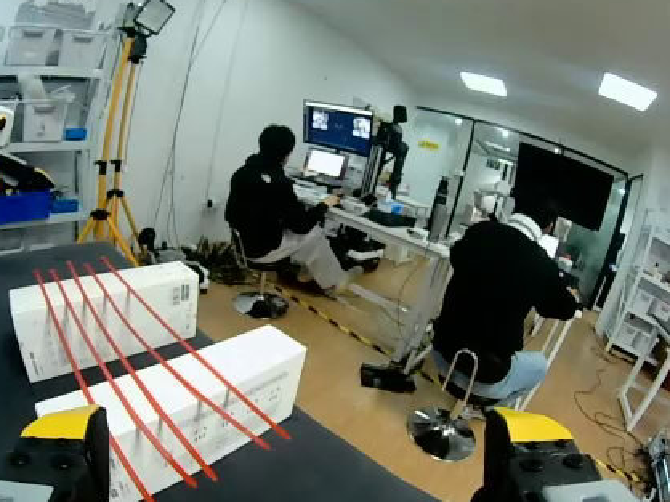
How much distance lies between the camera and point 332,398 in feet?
5.06

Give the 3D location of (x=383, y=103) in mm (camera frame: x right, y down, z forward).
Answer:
(806, -2307, 4927)

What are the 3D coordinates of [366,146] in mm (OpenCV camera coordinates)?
(239, -762, 2396)

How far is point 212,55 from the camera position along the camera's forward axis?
2414 mm

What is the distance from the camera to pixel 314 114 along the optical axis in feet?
8.23

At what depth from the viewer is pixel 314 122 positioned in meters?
2.53

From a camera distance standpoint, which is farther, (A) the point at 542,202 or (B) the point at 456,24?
(B) the point at 456,24

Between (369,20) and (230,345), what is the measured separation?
12.394 ft

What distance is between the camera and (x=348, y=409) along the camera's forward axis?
1488 mm

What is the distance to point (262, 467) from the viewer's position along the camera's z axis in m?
0.30

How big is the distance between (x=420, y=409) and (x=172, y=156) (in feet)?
8.34

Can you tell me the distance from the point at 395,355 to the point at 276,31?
311.7 centimetres

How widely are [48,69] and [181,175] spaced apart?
5.088 feet

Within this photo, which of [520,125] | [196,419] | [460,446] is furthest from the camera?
[520,125]

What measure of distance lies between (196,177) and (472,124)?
4.68 m

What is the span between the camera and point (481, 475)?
1.19 meters

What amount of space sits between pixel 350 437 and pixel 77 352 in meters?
1.27

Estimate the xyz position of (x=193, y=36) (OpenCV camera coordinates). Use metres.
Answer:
(-1.096, -1.785, 2.181)

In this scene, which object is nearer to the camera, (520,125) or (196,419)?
(196,419)

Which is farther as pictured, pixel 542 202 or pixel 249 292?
pixel 249 292

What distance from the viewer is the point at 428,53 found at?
11.772 ft

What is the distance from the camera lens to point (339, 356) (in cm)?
190.2

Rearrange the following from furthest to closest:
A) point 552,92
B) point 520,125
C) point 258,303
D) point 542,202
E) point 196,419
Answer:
point 520,125
point 552,92
point 258,303
point 542,202
point 196,419
